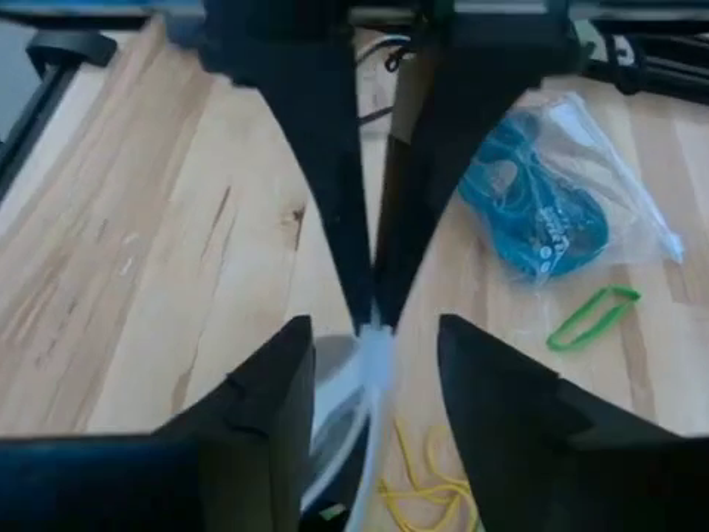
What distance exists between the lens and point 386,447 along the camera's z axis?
262mm

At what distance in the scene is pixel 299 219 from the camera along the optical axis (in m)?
0.320

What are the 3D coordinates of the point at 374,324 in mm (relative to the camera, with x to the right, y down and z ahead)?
(5, 15, 126)

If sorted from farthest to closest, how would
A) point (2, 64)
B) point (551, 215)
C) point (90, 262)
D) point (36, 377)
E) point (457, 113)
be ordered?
point (2, 64) → point (551, 215) → point (90, 262) → point (36, 377) → point (457, 113)

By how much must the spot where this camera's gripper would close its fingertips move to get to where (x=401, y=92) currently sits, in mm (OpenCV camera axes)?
(4, -59, 3)

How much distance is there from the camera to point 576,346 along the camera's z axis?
311mm

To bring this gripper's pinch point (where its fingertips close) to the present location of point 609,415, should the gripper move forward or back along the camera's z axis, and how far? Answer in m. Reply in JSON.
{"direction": "back", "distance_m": 0.044}

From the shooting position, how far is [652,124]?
430 mm

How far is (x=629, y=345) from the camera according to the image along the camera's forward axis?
1.047ft

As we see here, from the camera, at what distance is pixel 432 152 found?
0.104 meters

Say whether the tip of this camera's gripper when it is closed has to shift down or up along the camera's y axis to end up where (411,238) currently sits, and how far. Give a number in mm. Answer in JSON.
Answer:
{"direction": "up", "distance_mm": 25}

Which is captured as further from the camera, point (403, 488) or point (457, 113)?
point (403, 488)

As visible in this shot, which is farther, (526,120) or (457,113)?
(526,120)

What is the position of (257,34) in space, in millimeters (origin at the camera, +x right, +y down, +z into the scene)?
(-17, -41, 84)

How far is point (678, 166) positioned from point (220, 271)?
0.383m

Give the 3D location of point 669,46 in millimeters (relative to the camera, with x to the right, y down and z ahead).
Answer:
(299, -208, 460)

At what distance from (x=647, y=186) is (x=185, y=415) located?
0.426m

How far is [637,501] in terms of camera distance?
5.0 cm

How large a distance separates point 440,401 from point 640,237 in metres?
0.191

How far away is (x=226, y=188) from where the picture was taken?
32.1cm

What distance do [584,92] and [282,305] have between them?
34.0cm

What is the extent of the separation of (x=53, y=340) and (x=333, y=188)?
0.741 ft

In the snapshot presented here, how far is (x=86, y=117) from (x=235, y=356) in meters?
0.205

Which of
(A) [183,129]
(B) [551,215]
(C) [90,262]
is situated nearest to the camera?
(C) [90,262]

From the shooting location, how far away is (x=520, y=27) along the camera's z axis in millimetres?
92

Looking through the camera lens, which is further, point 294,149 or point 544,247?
point 544,247

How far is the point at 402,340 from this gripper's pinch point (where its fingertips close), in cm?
18.6
